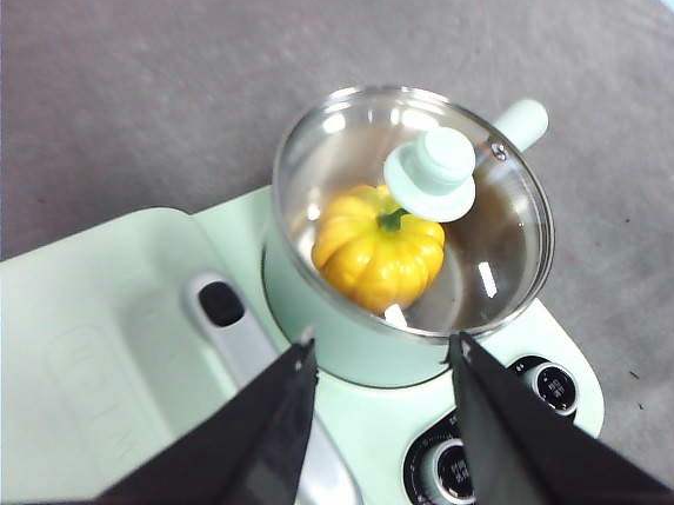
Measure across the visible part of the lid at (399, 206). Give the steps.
Actual size ≈ 15.5 cm
Endpoints: (274, 174), (552, 245)
Apparent size = sqrt((552 - 274)^2 + (245 - 174)^2) = 287 px
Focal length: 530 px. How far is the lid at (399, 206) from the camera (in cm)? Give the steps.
Depth = focal length * actual size / apparent size = 530 * 15.5 / 287 = 28.6 cm
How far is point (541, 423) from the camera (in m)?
0.08
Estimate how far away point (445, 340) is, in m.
0.25
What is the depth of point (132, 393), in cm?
25.2
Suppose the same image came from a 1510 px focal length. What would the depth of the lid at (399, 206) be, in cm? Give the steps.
Depth = focal length * actual size / apparent size = 1510 * 15.5 / 287 = 81.6 cm
